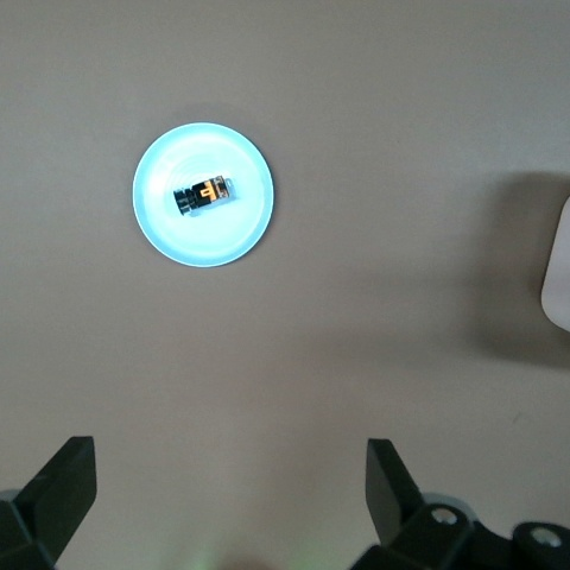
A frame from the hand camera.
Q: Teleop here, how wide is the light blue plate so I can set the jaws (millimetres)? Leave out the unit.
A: 185
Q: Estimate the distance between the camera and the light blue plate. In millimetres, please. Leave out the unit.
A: 602
